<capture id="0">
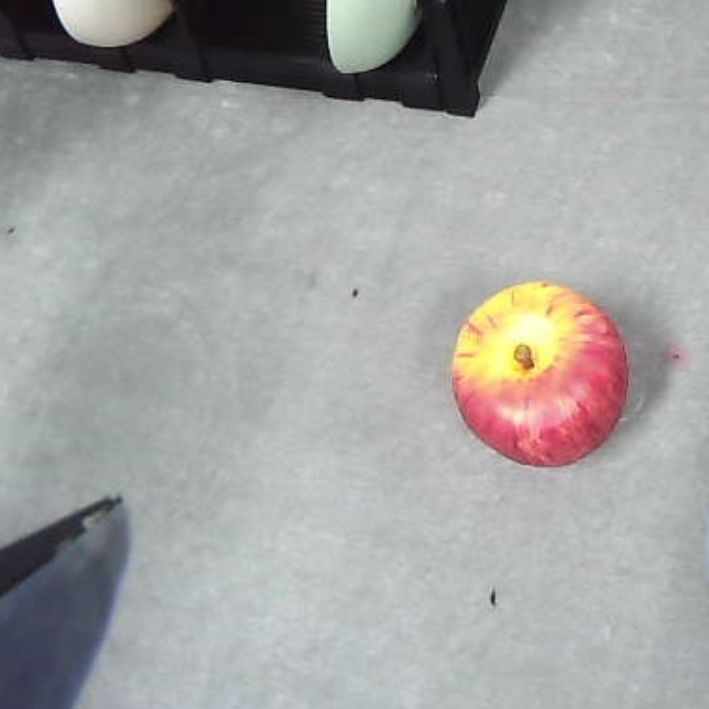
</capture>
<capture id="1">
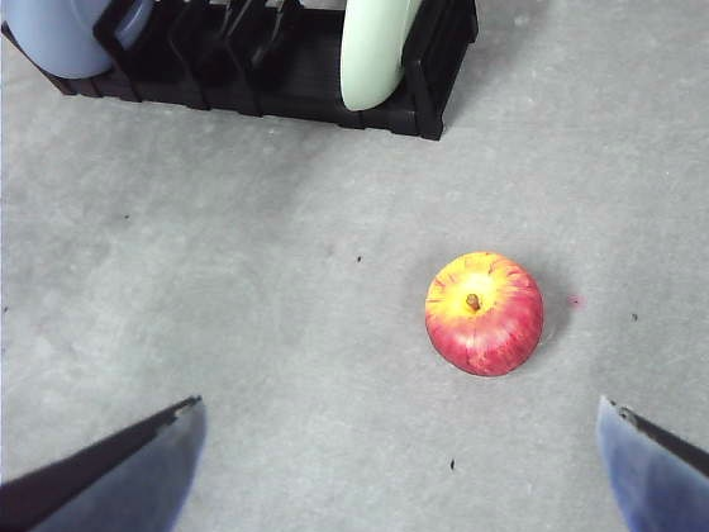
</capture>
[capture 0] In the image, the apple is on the right.
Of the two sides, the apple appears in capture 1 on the right.
